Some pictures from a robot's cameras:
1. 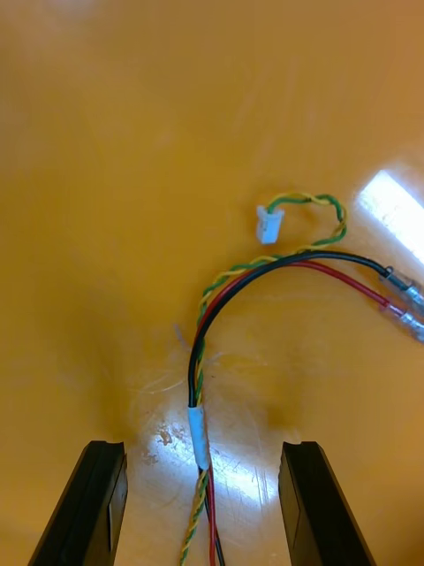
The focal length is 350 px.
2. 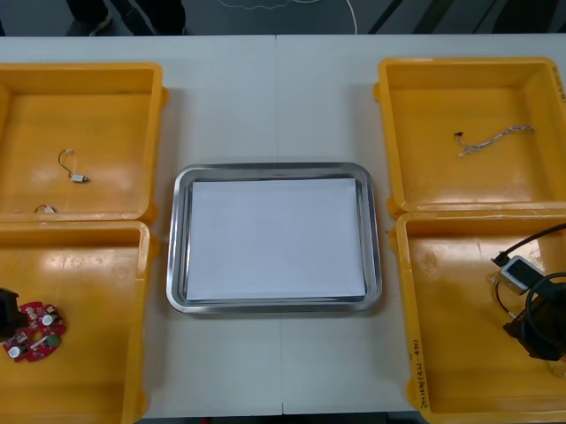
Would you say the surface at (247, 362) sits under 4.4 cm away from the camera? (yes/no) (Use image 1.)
No.

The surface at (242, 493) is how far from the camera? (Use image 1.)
Approx. 11.9 cm.

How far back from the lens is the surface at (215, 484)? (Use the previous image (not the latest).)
Approx. 11.8 cm.

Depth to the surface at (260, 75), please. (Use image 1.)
Approx. 7.8 cm.

